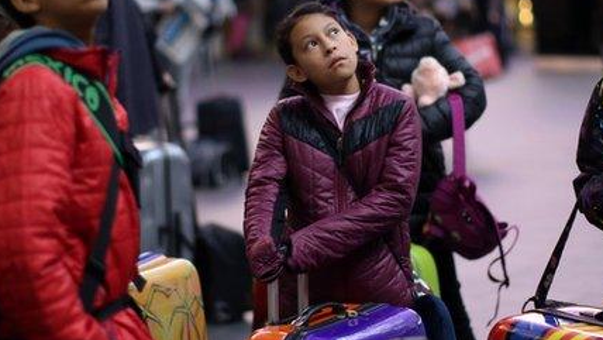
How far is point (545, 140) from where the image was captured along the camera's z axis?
49.9ft

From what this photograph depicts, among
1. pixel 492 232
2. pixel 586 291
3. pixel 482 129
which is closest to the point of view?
pixel 492 232

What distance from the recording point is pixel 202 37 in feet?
67.8

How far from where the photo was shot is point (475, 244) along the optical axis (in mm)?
5996

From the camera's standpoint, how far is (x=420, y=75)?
6068 millimetres

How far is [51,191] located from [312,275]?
5.91ft

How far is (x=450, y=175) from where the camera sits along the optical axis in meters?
6.04

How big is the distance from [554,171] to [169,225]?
17.7ft

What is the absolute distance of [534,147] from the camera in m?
14.7

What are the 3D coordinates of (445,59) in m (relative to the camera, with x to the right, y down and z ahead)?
(0.54, -0.41, 6.24)

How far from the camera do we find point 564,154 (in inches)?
555

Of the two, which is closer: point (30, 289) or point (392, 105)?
point (30, 289)

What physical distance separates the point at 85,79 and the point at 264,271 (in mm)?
1281

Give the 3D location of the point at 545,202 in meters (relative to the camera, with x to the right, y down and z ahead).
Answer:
(1.70, 0.23, 11.56)

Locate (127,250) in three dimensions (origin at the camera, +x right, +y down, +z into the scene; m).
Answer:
(-0.38, 0.18, 3.70)

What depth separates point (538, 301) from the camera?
4.91 metres

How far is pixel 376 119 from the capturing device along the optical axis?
5.05 m

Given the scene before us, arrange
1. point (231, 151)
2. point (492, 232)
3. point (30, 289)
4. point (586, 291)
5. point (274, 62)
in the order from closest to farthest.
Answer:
point (30, 289), point (492, 232), point (586, 291), point (231, 151), point (274, 62)

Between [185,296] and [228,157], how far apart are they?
27.6 ft

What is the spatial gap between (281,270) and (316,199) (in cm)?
30

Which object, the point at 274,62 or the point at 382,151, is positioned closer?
the point at 382,151

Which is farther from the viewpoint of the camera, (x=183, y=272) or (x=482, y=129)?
(x=482, y=129)

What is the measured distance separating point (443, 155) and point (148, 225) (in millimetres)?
2471
